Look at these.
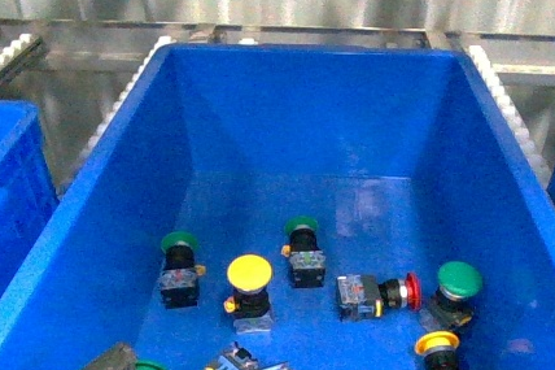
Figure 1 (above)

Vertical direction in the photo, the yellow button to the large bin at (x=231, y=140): up.
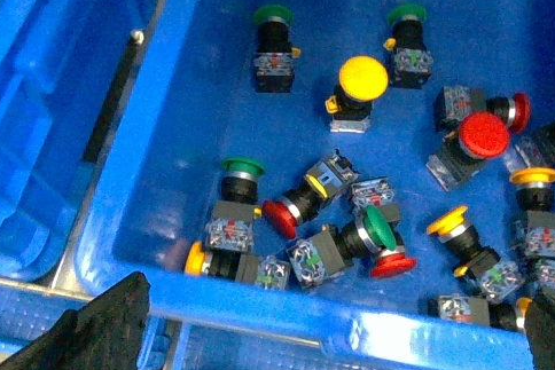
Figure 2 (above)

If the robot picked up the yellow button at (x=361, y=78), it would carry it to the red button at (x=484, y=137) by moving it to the right in the frame.
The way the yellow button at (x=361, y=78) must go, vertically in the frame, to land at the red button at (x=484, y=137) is down.
